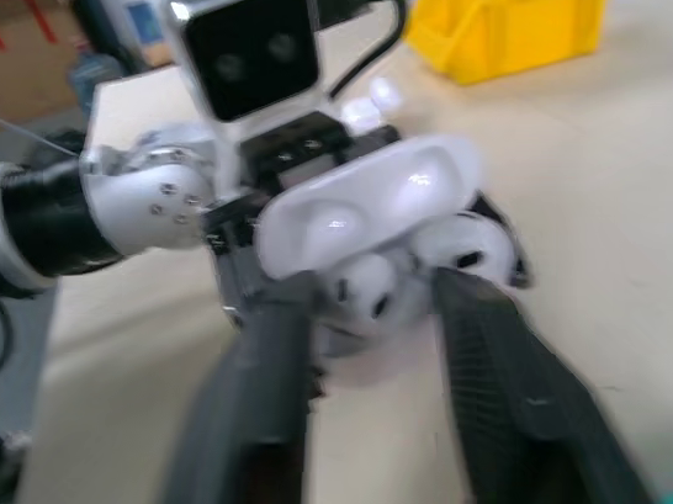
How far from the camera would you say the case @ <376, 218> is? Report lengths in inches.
4.3 in
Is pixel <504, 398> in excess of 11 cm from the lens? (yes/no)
no
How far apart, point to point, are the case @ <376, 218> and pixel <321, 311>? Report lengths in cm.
2.4 cm
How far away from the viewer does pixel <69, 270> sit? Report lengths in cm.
25.5 cm
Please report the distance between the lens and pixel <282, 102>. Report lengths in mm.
176 mm
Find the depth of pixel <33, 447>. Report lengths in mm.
251 mm
